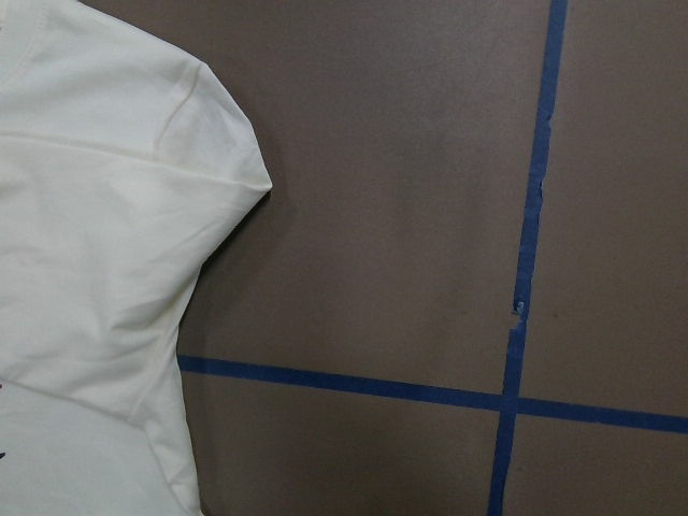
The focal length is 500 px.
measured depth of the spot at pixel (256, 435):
12.1in
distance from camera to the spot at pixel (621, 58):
11.9in
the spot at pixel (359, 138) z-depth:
12.1in
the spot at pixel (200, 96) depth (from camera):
12.1in
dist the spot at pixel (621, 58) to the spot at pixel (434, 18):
4.6in
